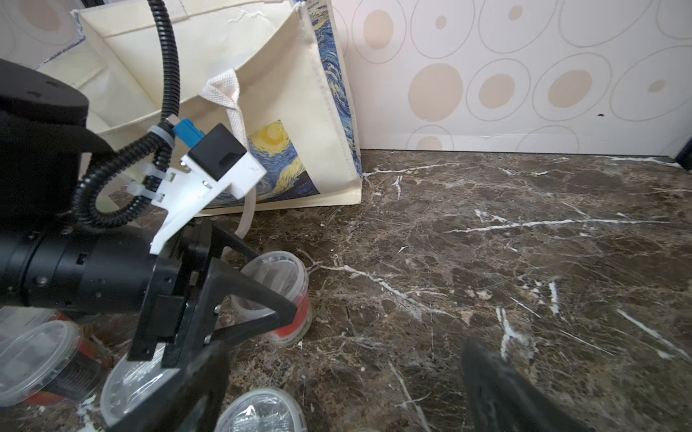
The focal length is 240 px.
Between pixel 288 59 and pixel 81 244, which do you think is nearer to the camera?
pixel 81 244

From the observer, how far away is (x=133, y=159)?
142mm

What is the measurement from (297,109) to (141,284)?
0.221 metres

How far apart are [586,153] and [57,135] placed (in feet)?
2.312

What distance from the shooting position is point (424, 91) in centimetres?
49.7

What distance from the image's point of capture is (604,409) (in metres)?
0.198

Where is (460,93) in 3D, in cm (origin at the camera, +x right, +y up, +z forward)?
(22.9, 22.2, 47.8)

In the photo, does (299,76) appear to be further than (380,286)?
No

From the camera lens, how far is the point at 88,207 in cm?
13.7

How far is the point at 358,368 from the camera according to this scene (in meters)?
0.245

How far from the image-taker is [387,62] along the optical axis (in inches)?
19.10

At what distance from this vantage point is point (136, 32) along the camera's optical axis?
1.104 ft

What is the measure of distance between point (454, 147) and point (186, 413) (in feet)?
1.925

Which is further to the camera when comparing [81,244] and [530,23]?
[530,23]

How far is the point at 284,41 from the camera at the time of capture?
0.228 m

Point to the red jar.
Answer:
(291, 331)

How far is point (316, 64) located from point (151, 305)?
243mm

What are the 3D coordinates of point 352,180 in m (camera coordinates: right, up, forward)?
(0.013, 0.050, 0.388)
